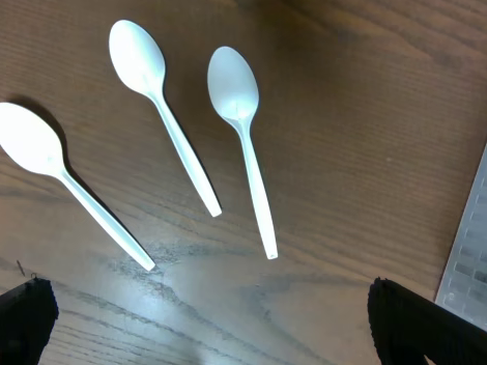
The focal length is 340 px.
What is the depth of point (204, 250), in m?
0.266
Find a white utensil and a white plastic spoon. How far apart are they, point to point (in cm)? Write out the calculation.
White utensil: at (137, 57), depth ~ 25.7 cm
White plastic spoon: at (29, 140), depth ~ 25.6 cm
Offset across the image ~ 10.4 cm
Depth offset = 25.7 - 25.6 = 0.1 cm
Total distance = sqrt(offset across the image**2 + depth offset**2) = sqrt(10.4**2 + 0.1**2) = 10.4 cm
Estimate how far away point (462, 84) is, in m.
0.262
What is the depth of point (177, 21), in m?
0.260
